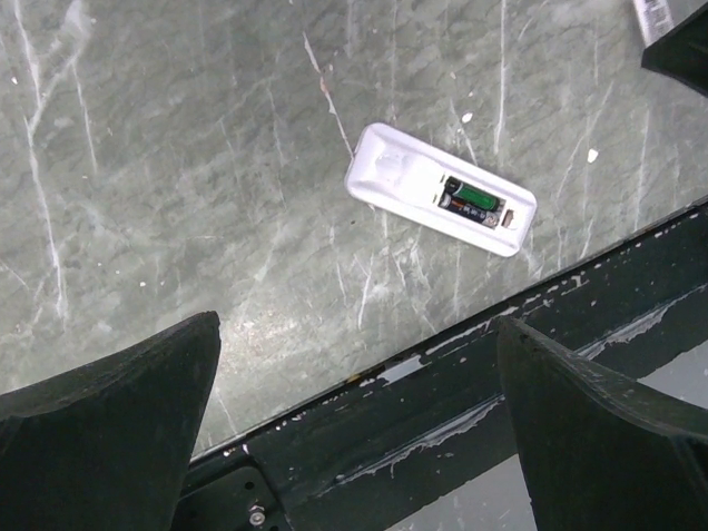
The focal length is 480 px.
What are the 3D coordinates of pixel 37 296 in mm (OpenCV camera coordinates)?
(-182, 18, 283)

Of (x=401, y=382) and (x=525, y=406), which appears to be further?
(x=401, y=382)

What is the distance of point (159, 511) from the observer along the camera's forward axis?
11.2 centimetres

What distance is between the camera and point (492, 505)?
382 mm

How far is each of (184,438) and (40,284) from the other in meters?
0.212

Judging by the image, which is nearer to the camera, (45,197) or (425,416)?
(45,197)

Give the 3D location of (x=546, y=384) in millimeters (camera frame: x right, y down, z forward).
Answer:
(43, 27, 105)

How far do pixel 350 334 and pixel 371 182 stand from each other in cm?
10.6

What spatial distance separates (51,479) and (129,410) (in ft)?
0.075

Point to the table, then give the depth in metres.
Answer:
(128,165), 0.282 metres

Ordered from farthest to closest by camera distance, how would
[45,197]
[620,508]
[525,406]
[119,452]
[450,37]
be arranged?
[450,37], [45,197], [525,406], [119,452], [620,508]

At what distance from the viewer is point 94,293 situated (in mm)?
290

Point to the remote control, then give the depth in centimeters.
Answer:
(440, 192), 30.5 centimeters

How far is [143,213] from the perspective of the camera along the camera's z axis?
0.944 feet

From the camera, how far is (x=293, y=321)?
32.1cm

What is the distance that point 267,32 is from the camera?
11.23 inches

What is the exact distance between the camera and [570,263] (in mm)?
362

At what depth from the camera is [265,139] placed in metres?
0.296

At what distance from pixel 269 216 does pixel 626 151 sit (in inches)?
10.67
